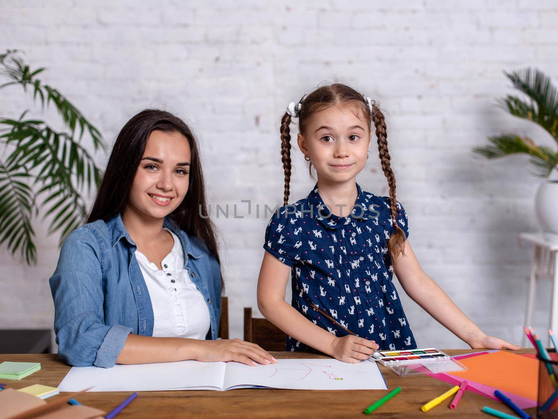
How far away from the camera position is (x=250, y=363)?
1.04m

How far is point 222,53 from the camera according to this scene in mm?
2407

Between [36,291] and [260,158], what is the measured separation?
4.03ft

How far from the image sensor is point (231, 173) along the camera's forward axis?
2459 millimetres

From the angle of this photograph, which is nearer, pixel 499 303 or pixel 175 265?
pixel 175 265

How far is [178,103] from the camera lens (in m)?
2.41

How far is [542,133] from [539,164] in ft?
1.19

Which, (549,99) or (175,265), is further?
(549,99)

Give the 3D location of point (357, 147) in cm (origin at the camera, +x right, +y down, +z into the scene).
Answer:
(18, -14, 125)

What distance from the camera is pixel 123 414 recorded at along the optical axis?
0.82 meters

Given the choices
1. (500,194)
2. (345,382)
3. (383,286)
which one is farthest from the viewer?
(500,194)

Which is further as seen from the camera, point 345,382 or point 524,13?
point 524,13

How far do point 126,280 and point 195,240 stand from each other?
10.9 inches

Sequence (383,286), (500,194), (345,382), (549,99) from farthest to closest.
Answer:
1. (500,194)
2. (549,99)
3. (383,286)
4. (345,382)

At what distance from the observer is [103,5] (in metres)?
2.37

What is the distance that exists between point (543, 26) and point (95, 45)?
79.8 inches

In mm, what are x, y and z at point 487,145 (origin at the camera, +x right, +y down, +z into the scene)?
(919, -280, 2323)

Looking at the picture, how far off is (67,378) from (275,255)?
0.52m

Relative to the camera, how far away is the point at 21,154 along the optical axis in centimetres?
237

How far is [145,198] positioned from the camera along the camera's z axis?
1.34 meters

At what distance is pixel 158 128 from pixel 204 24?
1.21m

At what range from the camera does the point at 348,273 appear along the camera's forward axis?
4.32ft

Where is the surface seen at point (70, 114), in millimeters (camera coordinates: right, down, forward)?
(-882, -400, 2261)
